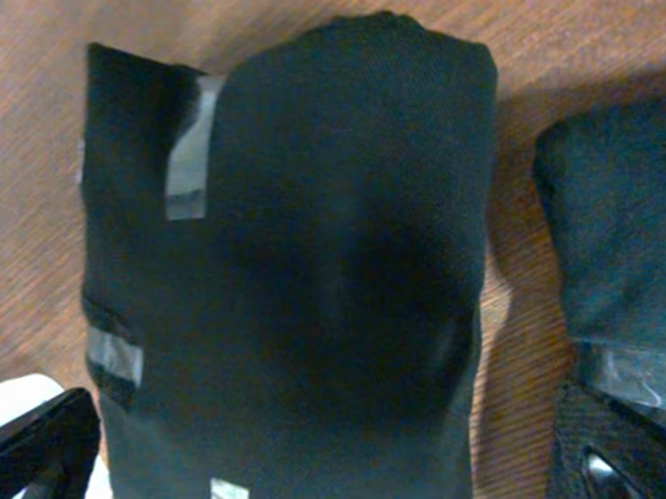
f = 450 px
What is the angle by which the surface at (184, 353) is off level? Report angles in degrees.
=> 4
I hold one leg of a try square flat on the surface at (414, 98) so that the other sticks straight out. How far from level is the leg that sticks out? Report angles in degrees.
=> 73
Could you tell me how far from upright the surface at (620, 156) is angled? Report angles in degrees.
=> 86
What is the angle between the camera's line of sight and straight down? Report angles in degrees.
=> 15
